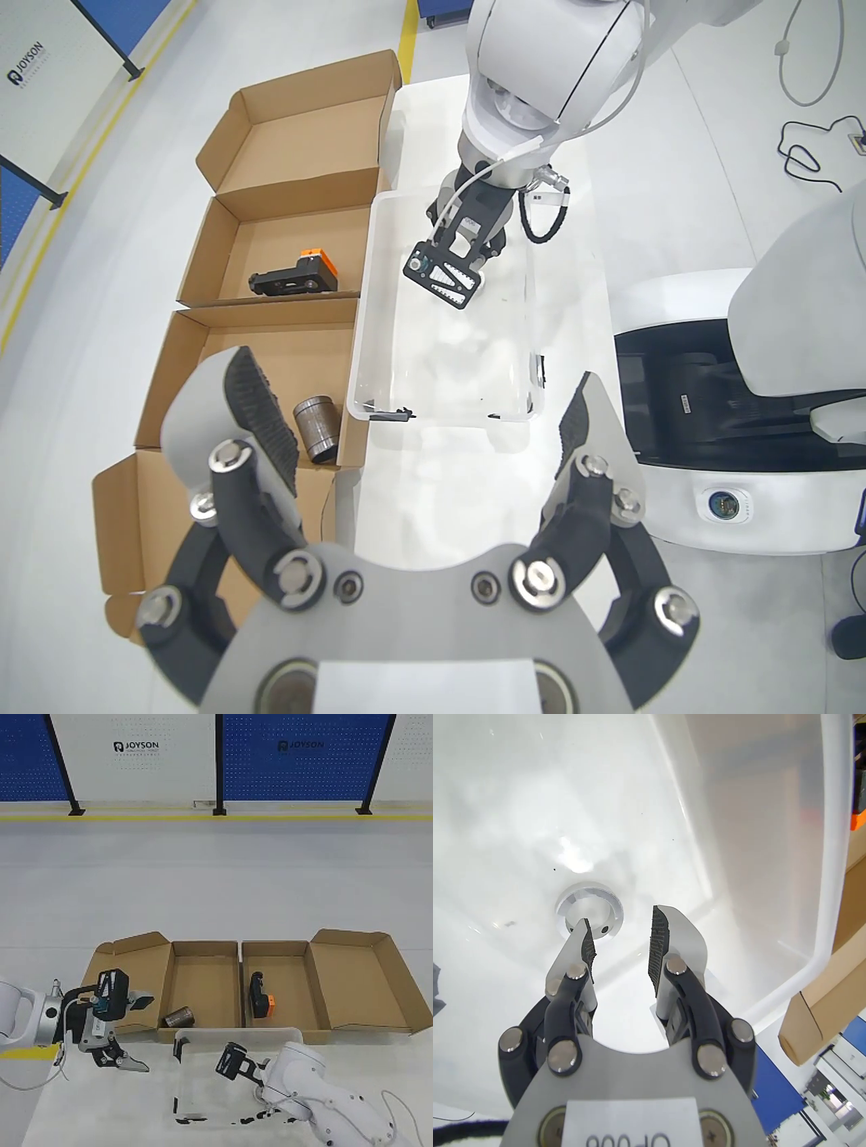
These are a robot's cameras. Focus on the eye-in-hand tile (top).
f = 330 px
1. Is the spot at pixel [125, 194] at a shallower depth than the bin at [361, 338]?
no
2. please estimate depth for the dark metal cylinder at [315, 419]
(Unit: mm)
393 millimeters
3. Does the spot at pixel [152, 482] appear closer to the camera than the spot at pixel [133, 150] in this picture?
yes
4. So how far away from us is the spot at pixel [461, 177] in this picture? (Unit: mm)
284 millimeters
5. Does the spot at pixel [163, 157] lie farther from the camera than the spot at pixel [612, 87]?
yes
6. 140 millimeters — is the spot at pixel [488, 578] closer than that to the camera?
yes
